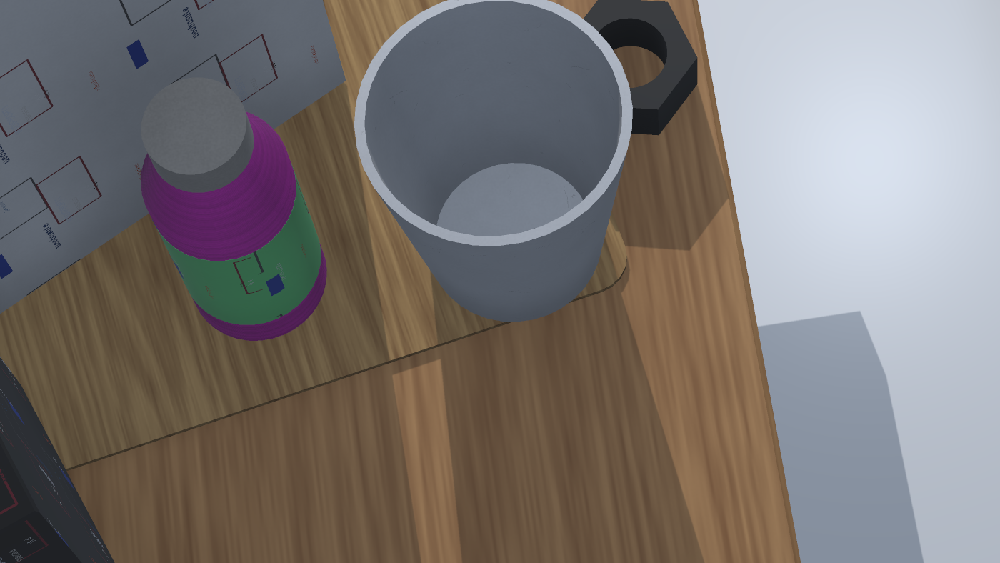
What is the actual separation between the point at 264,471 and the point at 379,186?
0.121m

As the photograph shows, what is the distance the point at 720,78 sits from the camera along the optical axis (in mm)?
1623

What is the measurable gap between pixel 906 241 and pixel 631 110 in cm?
84.2

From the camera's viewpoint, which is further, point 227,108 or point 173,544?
point 173,544

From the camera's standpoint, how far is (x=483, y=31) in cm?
79.0

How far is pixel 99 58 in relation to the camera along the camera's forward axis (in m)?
0.765

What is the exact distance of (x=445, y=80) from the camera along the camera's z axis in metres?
0.805

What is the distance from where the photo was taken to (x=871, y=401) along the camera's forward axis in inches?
60.73

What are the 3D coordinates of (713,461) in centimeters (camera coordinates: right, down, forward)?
(6.6, 5.6, 82.2)

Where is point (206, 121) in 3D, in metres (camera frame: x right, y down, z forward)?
(-0.082, -0.045, 0.744)

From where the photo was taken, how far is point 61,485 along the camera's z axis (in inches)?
30.45

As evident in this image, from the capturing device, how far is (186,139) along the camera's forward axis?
74.2 cm

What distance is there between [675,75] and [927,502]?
72.3 cm

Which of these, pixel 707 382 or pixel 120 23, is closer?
pixel 120 23

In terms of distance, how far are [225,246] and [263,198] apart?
0.062 feet

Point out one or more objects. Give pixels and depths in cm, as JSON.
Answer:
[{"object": "cup", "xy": [498, 148], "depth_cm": 84.8}]

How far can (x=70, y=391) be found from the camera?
0.843 meters

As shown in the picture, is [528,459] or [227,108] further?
[528,459]
